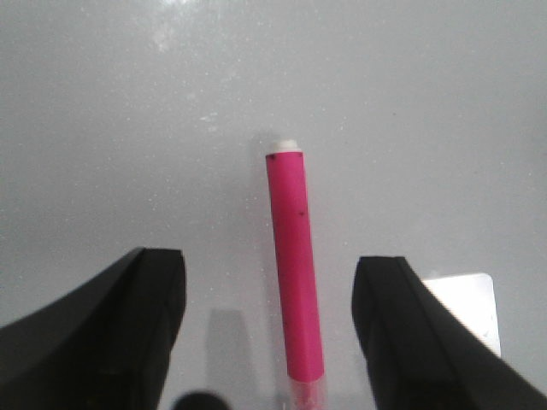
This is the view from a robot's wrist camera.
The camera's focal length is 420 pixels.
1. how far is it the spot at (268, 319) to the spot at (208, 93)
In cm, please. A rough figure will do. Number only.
10
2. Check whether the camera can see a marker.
yes
